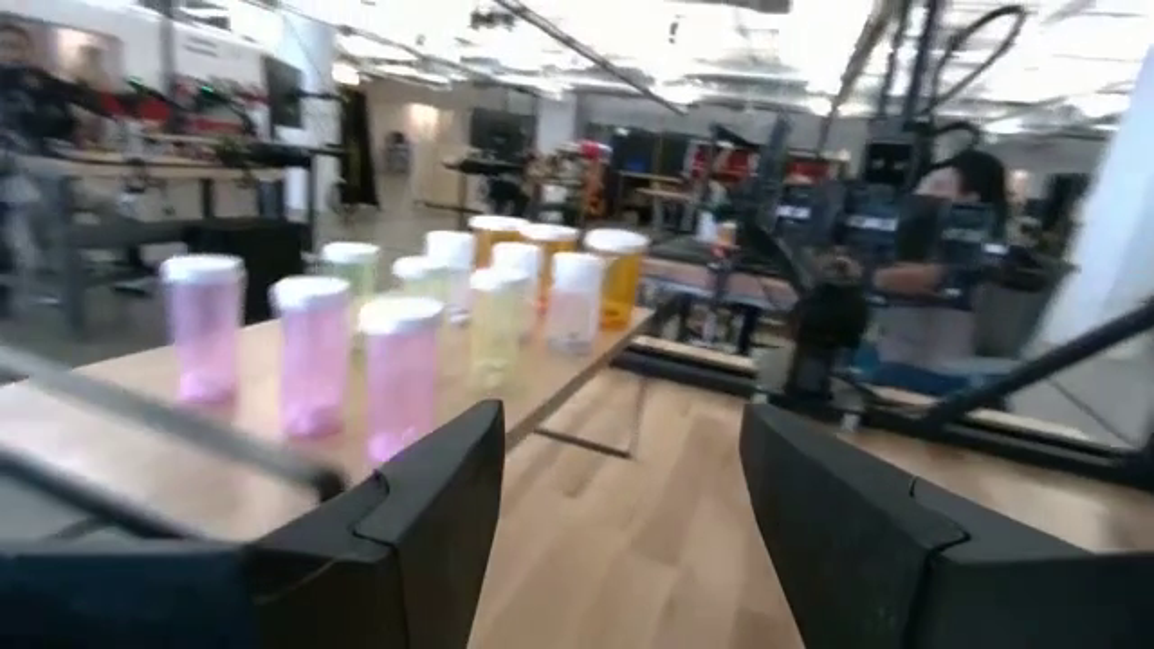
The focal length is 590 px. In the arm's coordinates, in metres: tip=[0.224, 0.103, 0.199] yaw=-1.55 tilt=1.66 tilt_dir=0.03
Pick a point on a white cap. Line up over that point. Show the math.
White cap: at (399, 314)
Going straight down, the gripper lands: below the image
Error right in the image ≈ -0.076 m
Error up in the image ≈ 0.105 m
Image right, in the arm's axes = (cos(yaw), sin(yaw)) = (cos(-1.55), sin(-1.55)) = (0.021, -1.000)
Image up, in the arm's axes = (-sin(yaw), cos(yaw)) = (1.000, 0.021)
Move = error right · image right + error up · image up = -0.076 · (0.021, -1.000) + 0.105 · (1.000, 0.021) = (0.103, 0.078) m
New position = tip + move = (0.224, 0.103) + (0.103, 0.078) = (0.327, 0.181) m
Distance to move = √(0.103² + 0.078²) = 0.129 m
Already lined up (within 0.02 m)? 0.129 ≥ 0.02, so no
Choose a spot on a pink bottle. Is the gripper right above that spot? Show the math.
Pink bottle: at (311, 298)
Going straight down, the gripper lands: below the image
Error right in the image ≈ -0.113 m
Error up in the image ≈ 0.114 m
Image right, in the arm's axes = (cos(yaw), sin(yaw)) = (cos(-1.55), sin(-1.55)) = (0.021, -1.000)
Image up, in the arm's axes = (-sin(yaw), cos(yaw)) = (1.000, 0.021)
Move = error right · image right + error up · image up = -0.113 · (0.021, -1.000) + 0.114 · (1.000, 0.021) = (0.112, 0.115) m
New position = tip + move = (0.224, 0.103) + (0.112, 0.115) = (0.336, 0.218) m
Distance to move = √(0.112² + 0.115²) = 0.161 m
Lined up (within 0.02 m)? 0.161 ≥ 0.02, so no
